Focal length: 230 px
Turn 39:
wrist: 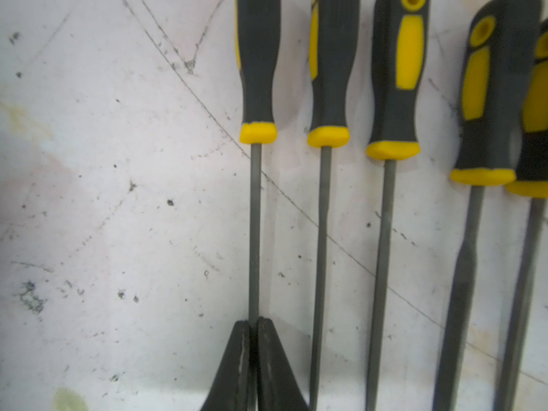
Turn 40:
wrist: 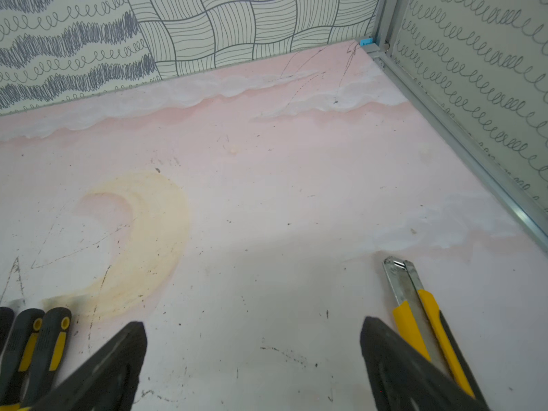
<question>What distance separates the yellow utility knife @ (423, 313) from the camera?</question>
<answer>0.159 m</answer>
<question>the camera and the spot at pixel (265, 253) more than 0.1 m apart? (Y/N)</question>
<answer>Y</answer>
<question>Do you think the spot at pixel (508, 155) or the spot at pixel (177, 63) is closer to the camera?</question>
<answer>The spot at pixel (508, 155)</answer>
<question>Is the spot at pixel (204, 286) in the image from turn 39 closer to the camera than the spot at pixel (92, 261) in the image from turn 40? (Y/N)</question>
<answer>Y</answer>
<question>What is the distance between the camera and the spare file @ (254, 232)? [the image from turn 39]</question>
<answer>0.093 m</answer>
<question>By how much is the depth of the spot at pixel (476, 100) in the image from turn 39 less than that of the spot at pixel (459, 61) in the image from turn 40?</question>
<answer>0.227 m</answer>
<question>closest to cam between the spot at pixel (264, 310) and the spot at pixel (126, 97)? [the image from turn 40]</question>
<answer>The spot at pixel (264, 310)</answer>
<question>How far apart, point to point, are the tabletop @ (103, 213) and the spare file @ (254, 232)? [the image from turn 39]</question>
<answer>0.064 m</answer>
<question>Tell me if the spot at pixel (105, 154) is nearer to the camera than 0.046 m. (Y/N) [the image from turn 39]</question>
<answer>N</answer>
